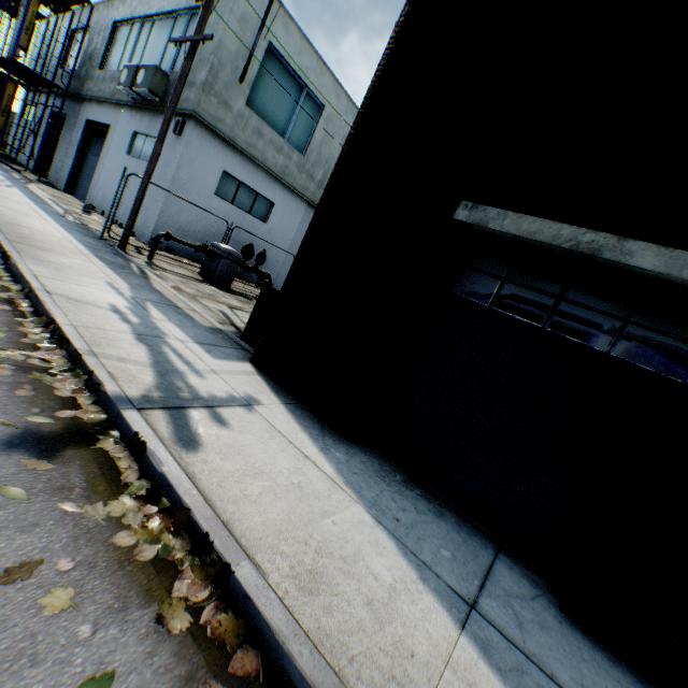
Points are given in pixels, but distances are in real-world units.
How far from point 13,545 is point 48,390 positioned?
1.71 metres

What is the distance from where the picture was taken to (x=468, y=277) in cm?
441

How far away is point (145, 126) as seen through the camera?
14.2m

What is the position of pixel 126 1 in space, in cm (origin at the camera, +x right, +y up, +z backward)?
(-1054, 1658, -1666)

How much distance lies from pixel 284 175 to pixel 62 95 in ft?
54.0

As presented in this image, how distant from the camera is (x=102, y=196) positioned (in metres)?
15.7

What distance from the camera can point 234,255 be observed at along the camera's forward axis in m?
12.3

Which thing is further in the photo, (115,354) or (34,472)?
(115,354)

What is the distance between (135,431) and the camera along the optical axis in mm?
2809

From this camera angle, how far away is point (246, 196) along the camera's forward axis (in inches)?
593

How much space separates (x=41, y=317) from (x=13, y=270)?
1.91 m

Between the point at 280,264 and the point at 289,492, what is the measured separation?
53.0 ft

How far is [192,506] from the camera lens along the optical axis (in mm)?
2342

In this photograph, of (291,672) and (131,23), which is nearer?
(291,672)

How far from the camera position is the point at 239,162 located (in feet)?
46.0

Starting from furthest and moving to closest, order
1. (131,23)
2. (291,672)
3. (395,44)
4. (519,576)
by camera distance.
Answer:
1. (131,23)
2. (395,44)
3. (519,576)
4. (291,672)

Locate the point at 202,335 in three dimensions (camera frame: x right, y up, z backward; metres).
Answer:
(-2.44, 0.14, -5.93)

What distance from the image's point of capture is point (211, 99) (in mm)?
12156

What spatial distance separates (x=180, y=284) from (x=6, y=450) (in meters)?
7.54

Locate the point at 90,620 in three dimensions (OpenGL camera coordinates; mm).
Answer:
(-1230, -1345, -1672)

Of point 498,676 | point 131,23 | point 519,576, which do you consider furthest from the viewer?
point 131,23

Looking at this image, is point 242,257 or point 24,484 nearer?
point 24,484

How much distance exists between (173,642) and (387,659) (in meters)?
1.16
